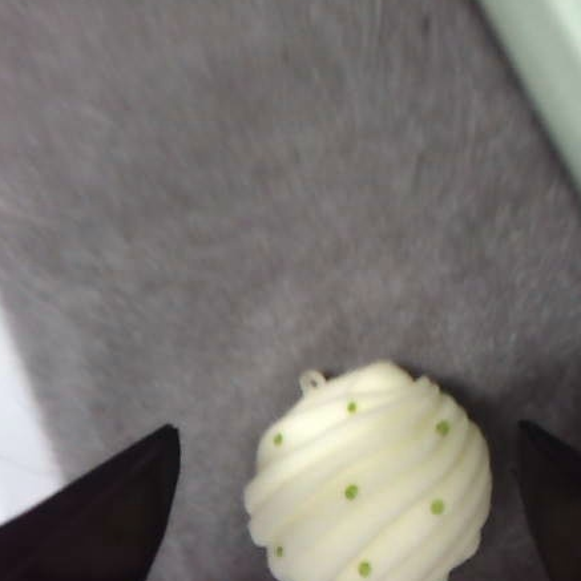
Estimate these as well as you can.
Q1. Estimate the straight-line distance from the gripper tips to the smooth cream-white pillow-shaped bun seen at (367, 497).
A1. roughly 0.6in

